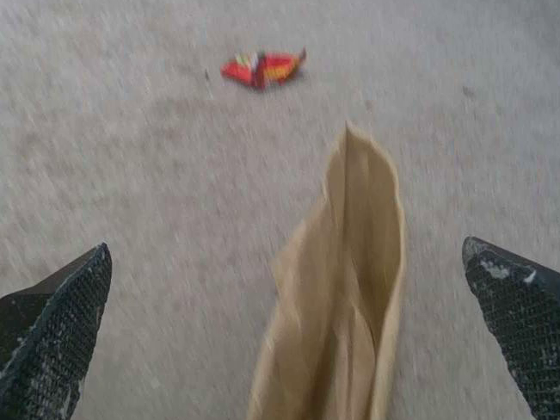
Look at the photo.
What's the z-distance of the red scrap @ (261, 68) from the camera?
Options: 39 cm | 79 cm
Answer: 39 cm
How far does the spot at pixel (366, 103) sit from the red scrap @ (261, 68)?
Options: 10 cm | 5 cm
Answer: 10 cm
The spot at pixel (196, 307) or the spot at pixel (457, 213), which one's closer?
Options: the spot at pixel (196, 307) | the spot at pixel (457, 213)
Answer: the spot at pixel (196, 307)
